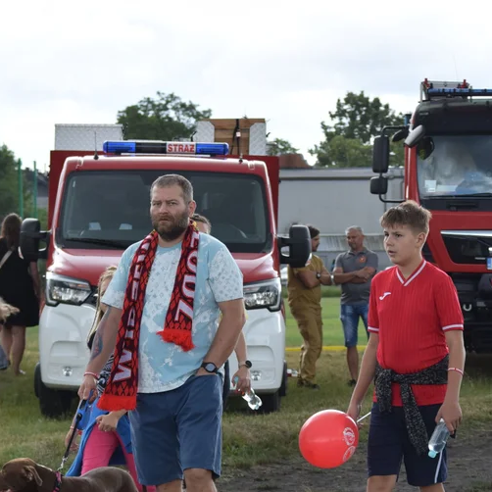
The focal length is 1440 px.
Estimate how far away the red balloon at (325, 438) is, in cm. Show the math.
Edge pixels: (298, 437), (359, 437)
Physical size: about 29.2 cm
Size in pixels = 359 - 298 = 61 px
Distance from the camera = focal length * physical size / size in pixels = 1440 * 29.2 / 61 = 689.3 cm
